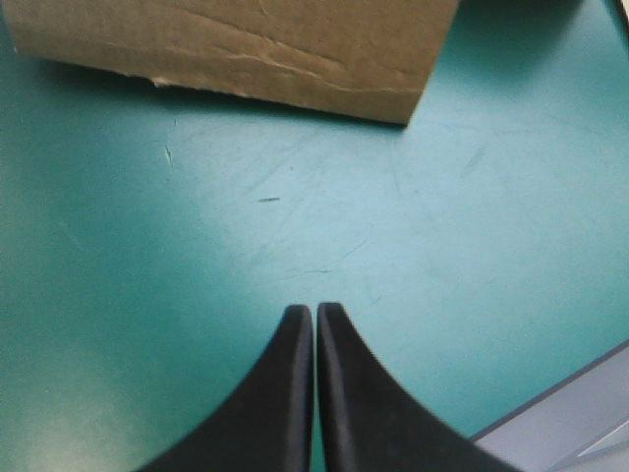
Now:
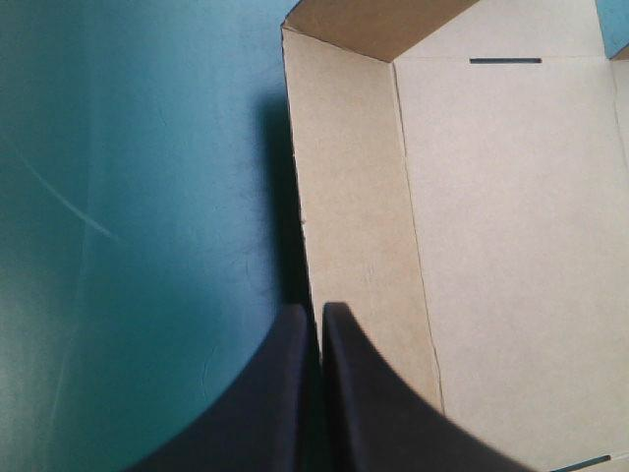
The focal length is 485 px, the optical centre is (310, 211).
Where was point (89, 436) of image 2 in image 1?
out of view
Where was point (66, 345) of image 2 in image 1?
out of view
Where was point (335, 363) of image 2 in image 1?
on the gripper
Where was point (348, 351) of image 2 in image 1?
on the gripper
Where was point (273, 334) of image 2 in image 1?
on the gripper
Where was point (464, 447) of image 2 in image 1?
on the gripper
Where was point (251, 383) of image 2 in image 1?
on the gripper
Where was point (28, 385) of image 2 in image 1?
out of view
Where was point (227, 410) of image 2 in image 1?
on the gripper
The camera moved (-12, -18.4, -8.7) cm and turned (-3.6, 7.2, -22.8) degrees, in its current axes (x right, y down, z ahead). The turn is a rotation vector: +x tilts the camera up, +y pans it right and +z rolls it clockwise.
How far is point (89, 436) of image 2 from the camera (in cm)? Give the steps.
Match in image 1: out of view, so can't triangulate
Depth by eye: about 24.0 cm
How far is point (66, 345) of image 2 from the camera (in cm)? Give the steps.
Match in image 1: out of view, so can't triangulate
Depth by eye: about 25.0 cm
